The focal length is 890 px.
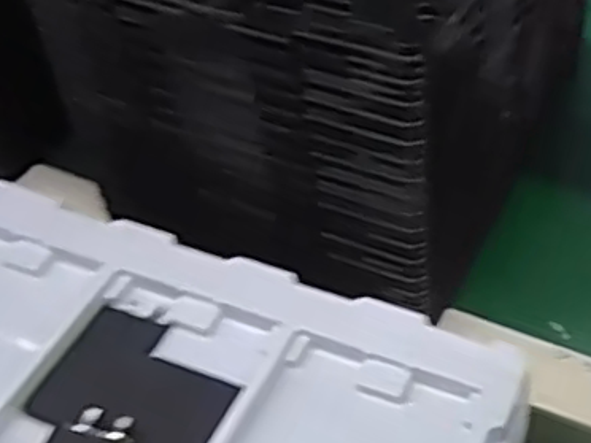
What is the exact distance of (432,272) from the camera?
1.501 feet

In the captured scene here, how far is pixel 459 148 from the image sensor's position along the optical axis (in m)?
0.434

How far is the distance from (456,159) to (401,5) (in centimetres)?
10.3

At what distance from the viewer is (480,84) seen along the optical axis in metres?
0.428

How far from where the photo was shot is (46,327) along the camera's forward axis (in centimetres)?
44.2

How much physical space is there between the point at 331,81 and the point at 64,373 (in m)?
0.180

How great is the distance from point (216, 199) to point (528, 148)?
195mm

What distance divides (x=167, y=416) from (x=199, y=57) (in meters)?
0.166

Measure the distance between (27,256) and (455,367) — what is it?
0.741ft

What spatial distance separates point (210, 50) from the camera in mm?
426

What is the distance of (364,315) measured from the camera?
1.371ft

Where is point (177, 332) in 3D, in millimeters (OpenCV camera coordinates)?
(-54, 53, 437)

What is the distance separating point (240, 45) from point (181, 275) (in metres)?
0.121

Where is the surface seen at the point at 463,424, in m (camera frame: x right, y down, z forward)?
(0.072, 0.087, 0.375)

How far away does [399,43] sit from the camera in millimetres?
351

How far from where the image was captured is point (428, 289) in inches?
17.95

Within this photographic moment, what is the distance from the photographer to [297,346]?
0.416m

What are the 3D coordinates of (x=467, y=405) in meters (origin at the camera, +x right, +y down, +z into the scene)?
(0.076, 0.080, 0.382)
